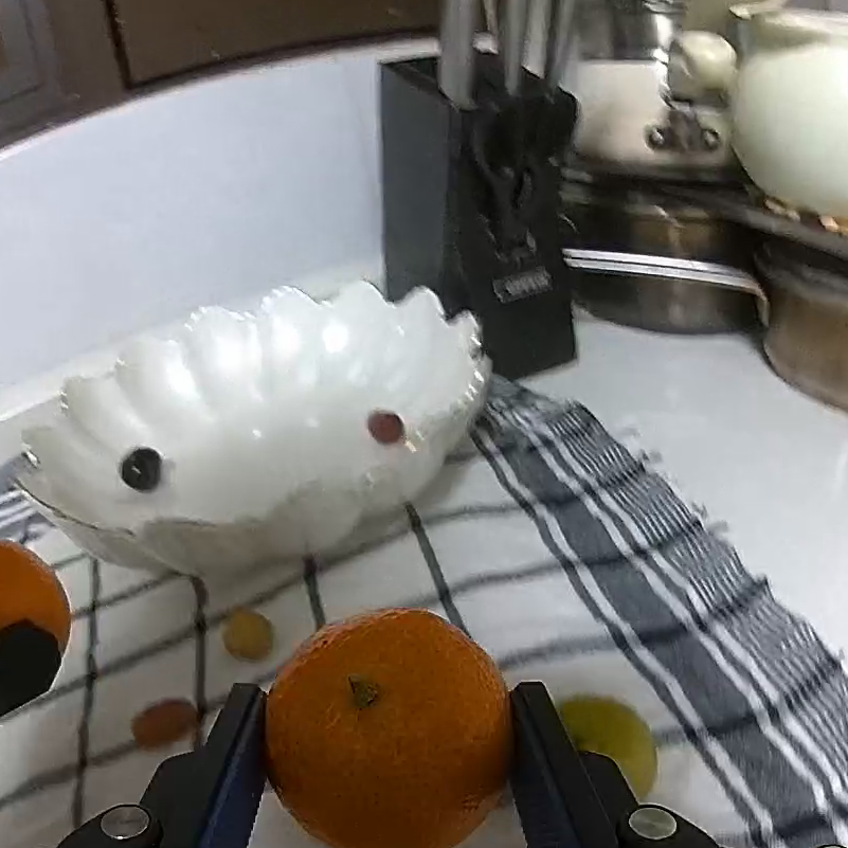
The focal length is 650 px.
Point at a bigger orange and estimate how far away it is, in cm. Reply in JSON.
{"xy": [385, 713], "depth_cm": 10.0}
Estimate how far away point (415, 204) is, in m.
0.404
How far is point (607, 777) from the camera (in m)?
0.087
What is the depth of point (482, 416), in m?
0.406
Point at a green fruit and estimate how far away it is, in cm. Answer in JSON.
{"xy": [597, 722], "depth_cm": 18.8}
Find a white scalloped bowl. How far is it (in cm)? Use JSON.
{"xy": [256, 408], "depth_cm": 46.2}
